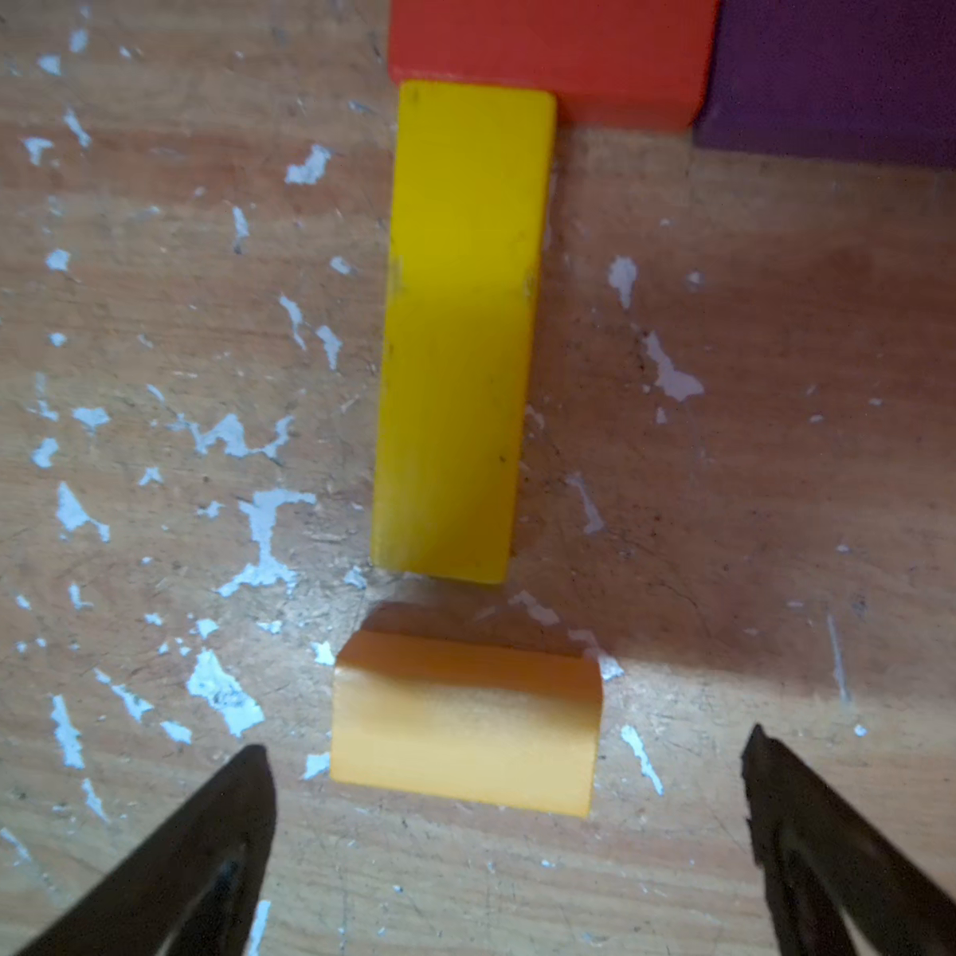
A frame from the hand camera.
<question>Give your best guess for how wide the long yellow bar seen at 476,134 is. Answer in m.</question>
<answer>0.029 meters</answer>
